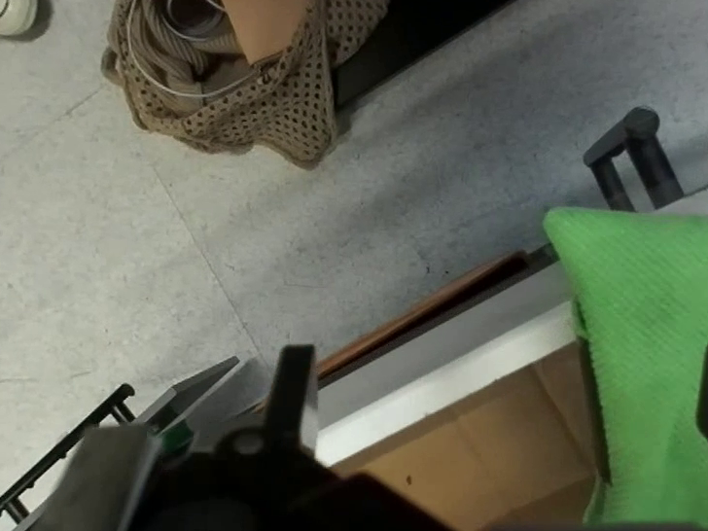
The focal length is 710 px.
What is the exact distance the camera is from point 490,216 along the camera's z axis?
2.632 feet

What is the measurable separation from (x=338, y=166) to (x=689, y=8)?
0.41m

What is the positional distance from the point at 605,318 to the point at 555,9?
65.6cm

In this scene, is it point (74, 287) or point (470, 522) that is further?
point (74, 287)

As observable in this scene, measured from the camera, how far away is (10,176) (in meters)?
0.94

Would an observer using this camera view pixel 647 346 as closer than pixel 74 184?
Yes

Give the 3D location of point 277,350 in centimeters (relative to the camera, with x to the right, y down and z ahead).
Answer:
(-9.3, 10.5, 88.2)

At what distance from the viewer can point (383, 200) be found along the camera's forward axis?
2.733 ft

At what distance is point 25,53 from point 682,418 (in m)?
0.94

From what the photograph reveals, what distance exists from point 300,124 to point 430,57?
0.16 metres

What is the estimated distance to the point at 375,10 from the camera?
0.77 meters

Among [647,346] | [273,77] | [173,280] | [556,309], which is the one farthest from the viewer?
[173,280]

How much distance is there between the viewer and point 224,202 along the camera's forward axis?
0.88 meters

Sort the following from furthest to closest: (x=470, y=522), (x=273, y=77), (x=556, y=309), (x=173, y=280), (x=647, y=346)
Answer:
(x=173, y=280) → (x=273, y=77) → (x=470, y=522) → (x=556, y=309) → (x=647, y=346)

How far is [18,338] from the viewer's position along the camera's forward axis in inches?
37.77

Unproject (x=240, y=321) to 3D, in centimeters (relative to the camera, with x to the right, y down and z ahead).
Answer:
(-13.9, 7.0, 89.1)

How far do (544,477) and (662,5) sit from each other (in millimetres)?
611

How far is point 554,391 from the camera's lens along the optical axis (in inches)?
11.71

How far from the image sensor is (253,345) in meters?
0.89

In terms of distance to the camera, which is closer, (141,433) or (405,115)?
(141,433)

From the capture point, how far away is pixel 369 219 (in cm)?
84.0

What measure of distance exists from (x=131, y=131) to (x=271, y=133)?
196mm

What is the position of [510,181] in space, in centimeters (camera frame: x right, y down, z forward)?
(17.5, -9.4, 79.4)
